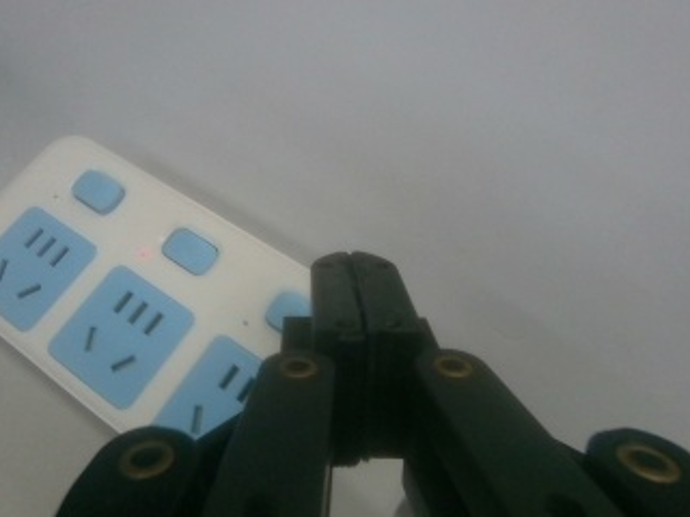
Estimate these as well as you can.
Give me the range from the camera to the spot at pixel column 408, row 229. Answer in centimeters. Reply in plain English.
The depth is 18.6 centimeters.
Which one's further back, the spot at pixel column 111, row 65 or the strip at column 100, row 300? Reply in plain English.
Looks like the spot at pixel column 111, row 65.
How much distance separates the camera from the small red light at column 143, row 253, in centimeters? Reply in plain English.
I'd estimate 14.8 centimeters.
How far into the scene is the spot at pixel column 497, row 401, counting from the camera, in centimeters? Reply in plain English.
I'd estimate 6.6 centimeters.
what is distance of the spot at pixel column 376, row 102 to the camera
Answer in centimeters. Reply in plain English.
Somewhere near 21.0 centimeters.
